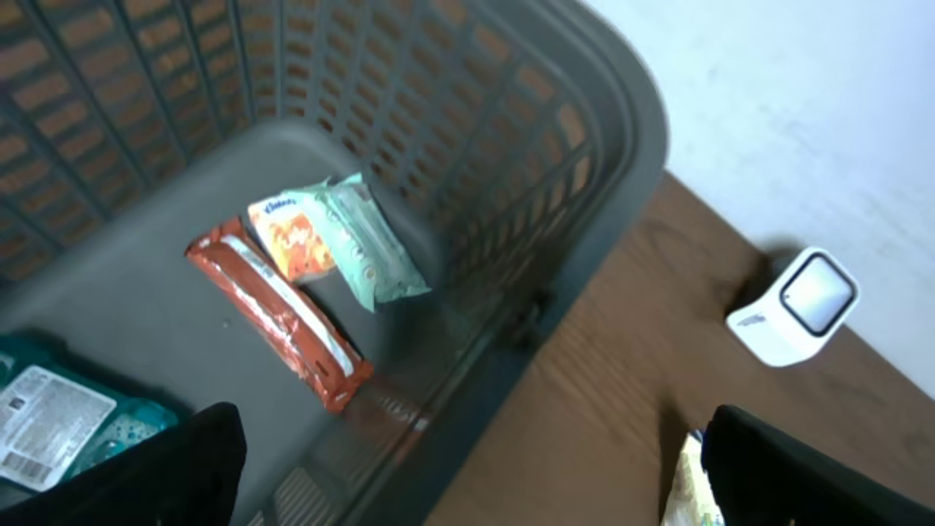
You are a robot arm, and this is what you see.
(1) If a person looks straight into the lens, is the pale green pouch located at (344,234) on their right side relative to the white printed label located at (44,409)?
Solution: no
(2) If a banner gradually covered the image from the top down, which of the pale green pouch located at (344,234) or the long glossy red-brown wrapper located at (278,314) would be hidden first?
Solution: the pale green pouch
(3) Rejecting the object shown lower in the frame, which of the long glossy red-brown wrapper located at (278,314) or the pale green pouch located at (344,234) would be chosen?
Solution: the pale green pouch
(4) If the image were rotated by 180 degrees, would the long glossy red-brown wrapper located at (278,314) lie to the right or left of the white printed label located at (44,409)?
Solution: left
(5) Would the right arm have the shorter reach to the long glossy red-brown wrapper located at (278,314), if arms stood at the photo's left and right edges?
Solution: no
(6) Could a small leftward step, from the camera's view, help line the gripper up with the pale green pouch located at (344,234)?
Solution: yes
